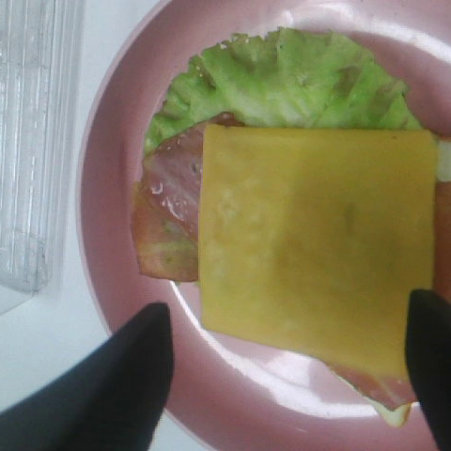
[request] Along the tool's pointing axis, how far past the tip is the yellow cheese square?
A. 9.4 centimetres
B. 20.5 centimetres
C. 4.3 centimetres
D. 44.6 centimetres
[reply] C. 4.3 centimetres
[request] The yellow cheese square on the left side of the tool?
A. No
B. Yes
[reply] A. No
[request] Find the gripper-frame vertical offset from the pointing axis to the yellow cheese square. Report lengths in cm.
[reply] 0.7 centimetres up
